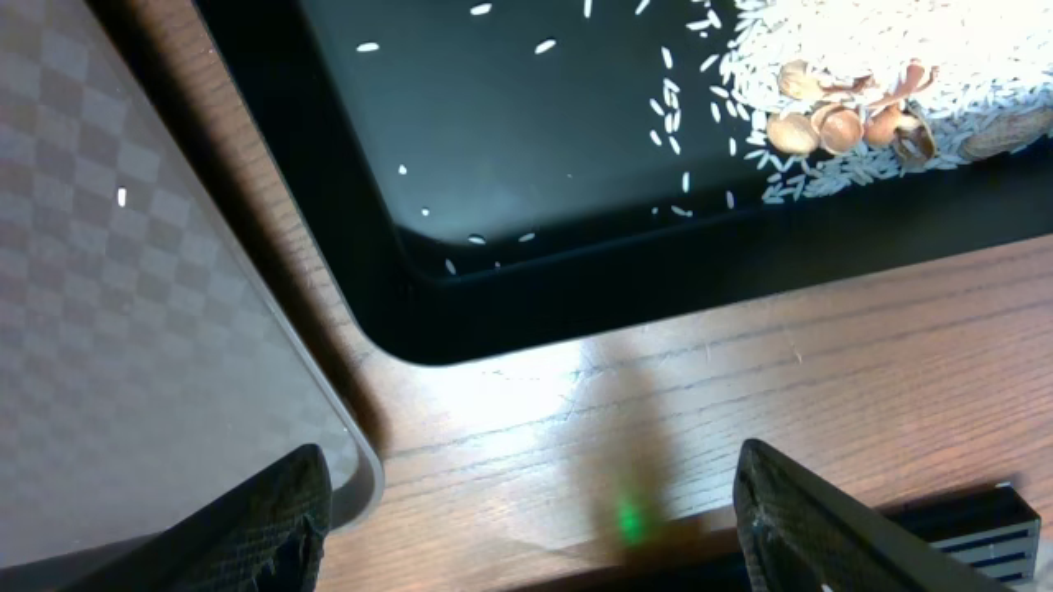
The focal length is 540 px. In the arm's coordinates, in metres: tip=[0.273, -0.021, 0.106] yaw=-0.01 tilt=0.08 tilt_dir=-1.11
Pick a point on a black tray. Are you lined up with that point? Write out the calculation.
Black tray: at (514, 129)
Where the gripper would land: (512, 236)
Error right in the image ≈ 0.002 m
Error up in the image ≈ 0.039 m
Image right, in the arm's axes = (cos(yaw), sin(yaw)) = (cos(-0.01), sin(-0.01)) = (1.000, -0.010)
Image up, in the arm's axes = (-sin(yaw), cos(yaw)) = (0.010, 1.000)
Move = error right * image right + error up * image up = 0.002 * (1.000, -0.010) + 0.039 * (0.010, 1.000) = (0.002, 0.039) m
Goal = tip + move = (0.273, -0.021) + (0.002, 0.039) = (0.275, 0.018) m
Length of the move = sqrt(0.002^2 + 0.039^2) = 0.039 m
Lined up (within 0.02 m)? 0.039 >= 0.02, so no
